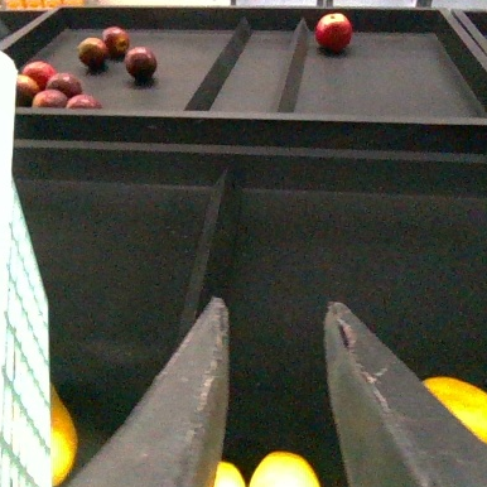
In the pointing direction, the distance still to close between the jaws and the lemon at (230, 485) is 186 mm.
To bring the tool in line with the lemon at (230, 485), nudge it left.
